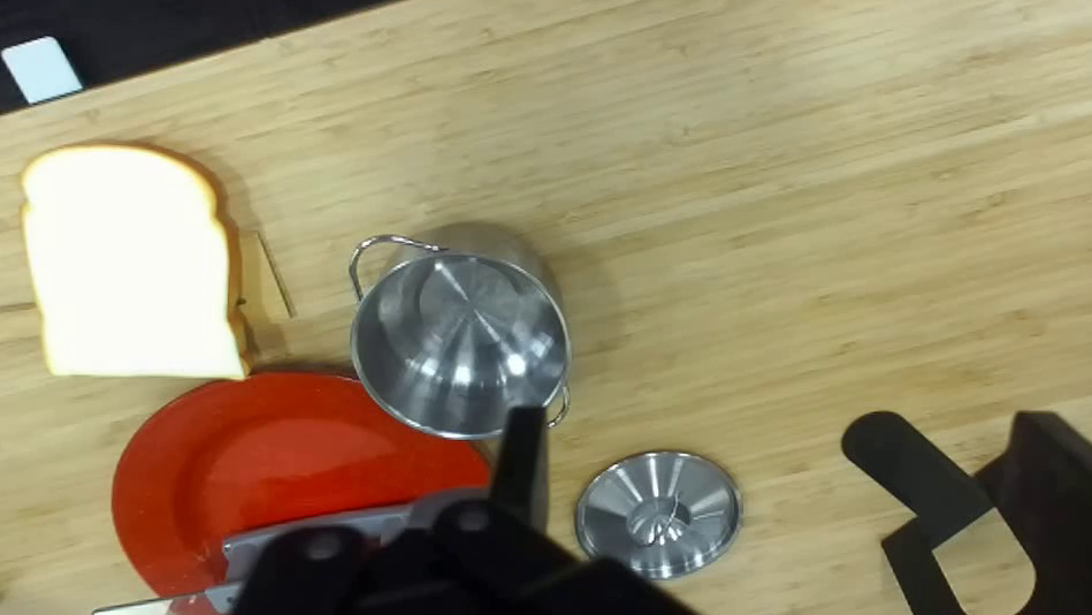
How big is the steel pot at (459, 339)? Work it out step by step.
Actual span: about 12.1 cm
Edge pixels: (351, 348), (563, 317)
Span in the image = sqrt((563 - 351)^2 + (348 - 317)^2) = 214 px
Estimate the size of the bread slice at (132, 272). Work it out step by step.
Actual span: about 13.5 cm
Edge pixels: (119, 145), (143, 374)
Span in the image = sqrt((143 - 119)^2 + (374 - 145)^2) = 230 px
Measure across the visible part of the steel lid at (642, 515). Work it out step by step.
Actual span: about 12.0 cm
Edge pixels: (577, 515), (740, 515)
Span in the image = 740 - 577 = 163 px
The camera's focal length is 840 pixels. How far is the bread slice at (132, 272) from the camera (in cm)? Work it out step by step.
Distance from the camera = focal length * actual span / span in the image = 840 * 13.5 / 230 = 49.3 cm
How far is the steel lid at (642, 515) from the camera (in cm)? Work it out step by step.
Distance from the camera = focal length * actual span / span in the image = 840 * 12.0 / 163 = 61.8 cm
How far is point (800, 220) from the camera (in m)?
0.512
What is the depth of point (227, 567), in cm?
59.7
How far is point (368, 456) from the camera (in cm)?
57.3
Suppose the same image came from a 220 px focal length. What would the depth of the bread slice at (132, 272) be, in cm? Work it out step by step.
Distance from the camera = focal length * actual span / span in the image = 220 * 13.5 / 230 = 12.9 cm
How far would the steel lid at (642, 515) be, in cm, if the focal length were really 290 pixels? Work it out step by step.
Distance from the camera = focal length * actual span / span in the image = 290 * 12.0 / 163 = 21.3 cm
